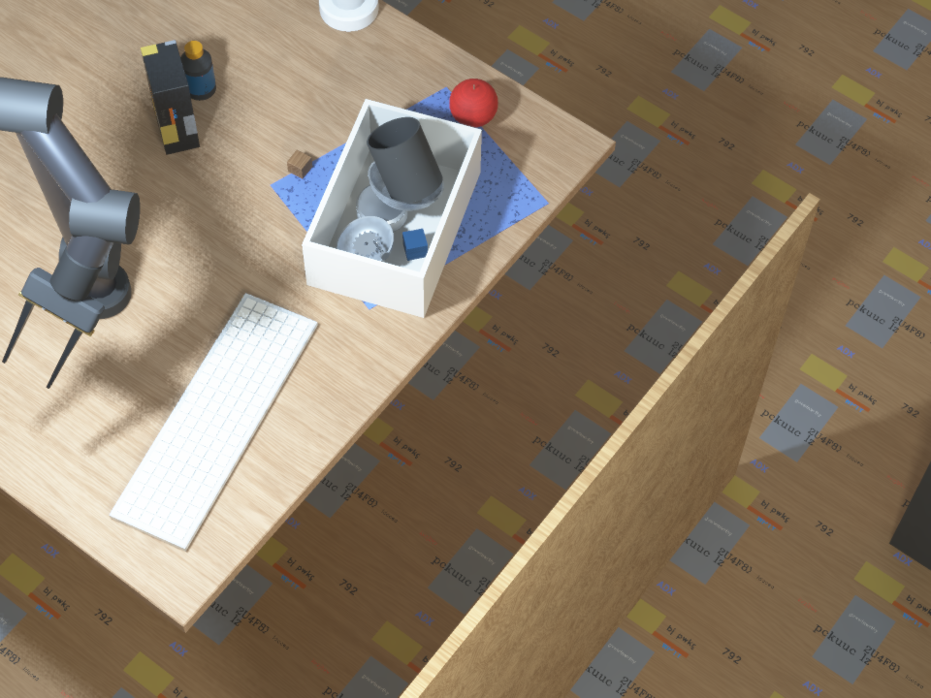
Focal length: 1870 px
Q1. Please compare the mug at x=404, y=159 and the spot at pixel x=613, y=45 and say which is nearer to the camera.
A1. The mug at x=404, y=159.

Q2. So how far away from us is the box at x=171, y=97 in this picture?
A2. 10.0 ft.

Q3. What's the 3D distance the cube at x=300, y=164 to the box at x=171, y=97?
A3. 0.8 ft.

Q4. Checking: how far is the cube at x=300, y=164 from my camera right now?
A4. 10.2 ft.

